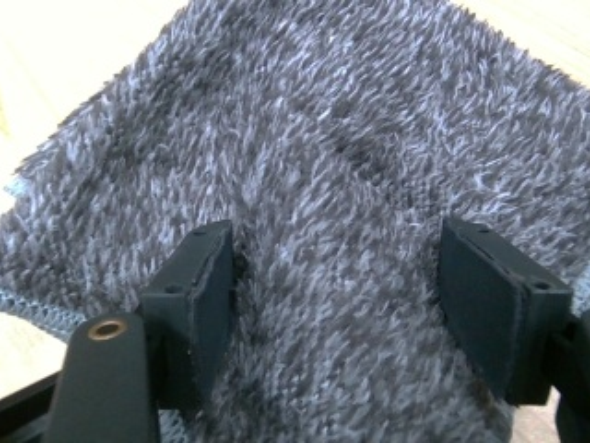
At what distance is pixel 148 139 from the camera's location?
11.9 cm

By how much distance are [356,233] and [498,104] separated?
64 millimetres

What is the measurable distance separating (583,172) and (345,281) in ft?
0.230

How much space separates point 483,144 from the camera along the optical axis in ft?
0.376

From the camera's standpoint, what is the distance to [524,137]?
0.115 meters

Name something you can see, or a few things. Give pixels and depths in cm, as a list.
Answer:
- folded grey fluffy cloth [354, 185]: 11.1 cm

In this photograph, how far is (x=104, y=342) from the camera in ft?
0.199

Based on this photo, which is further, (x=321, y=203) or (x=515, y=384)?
(x=321, y=203)

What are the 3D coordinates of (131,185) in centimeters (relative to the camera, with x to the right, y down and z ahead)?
(-4.5, -1.0, 11.2)

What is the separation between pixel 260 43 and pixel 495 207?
94 mm

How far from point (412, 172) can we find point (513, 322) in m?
0.053

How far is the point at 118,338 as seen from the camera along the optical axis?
6.2 centimetres

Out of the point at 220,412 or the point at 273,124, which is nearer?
the point at 220,412

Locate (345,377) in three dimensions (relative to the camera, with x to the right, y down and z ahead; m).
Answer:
(0.011, 0.035, 0.089)

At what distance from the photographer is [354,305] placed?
3.76 inches

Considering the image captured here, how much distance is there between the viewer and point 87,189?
10.8 cm

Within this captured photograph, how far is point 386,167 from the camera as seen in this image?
114mm

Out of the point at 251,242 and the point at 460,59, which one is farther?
the point at 460,59
